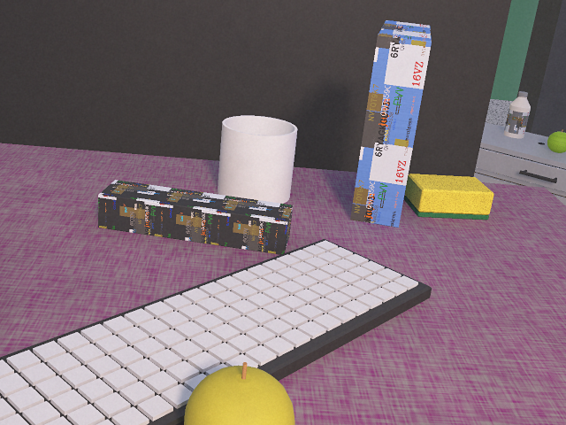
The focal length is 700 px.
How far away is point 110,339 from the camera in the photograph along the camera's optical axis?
1.648 ft

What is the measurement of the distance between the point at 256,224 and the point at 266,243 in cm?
2.3

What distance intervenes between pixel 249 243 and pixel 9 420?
1.089 feet

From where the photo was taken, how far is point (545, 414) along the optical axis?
50.2cm

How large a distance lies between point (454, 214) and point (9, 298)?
0.519 m

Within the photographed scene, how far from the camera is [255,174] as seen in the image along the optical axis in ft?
2.647

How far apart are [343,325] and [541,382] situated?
15.7cm

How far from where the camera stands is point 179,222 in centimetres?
70.6

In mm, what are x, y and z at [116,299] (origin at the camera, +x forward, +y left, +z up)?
(589, 141, -74)

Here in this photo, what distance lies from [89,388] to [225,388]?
107mm

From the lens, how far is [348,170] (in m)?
1.316

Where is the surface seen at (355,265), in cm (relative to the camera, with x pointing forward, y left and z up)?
(66.1, -6.8, -5.0)

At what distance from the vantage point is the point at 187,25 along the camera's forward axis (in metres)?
1.203

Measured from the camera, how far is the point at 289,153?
81.9 cm

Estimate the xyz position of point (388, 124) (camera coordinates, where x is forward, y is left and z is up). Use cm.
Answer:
(76.5, -11.6, 9.6)

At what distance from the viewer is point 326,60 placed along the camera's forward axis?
48.70 inches

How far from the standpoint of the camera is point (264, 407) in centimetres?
39.0

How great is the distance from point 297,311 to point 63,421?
0.215m
